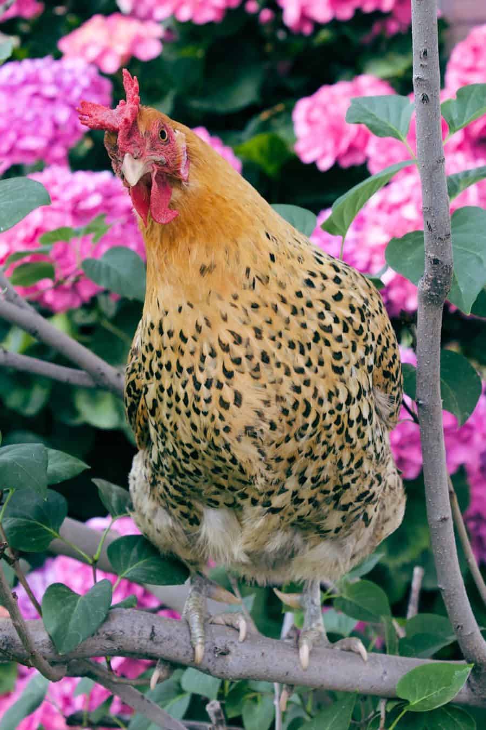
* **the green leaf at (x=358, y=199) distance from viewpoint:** 0.984 meters
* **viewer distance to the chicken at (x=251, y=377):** 0.935 meters
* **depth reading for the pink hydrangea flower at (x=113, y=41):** 1.580 meters
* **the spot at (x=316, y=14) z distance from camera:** 1.599 meters
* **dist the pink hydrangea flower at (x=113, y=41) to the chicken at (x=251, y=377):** 0.759 meters
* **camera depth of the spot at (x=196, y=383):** 0.944 meters
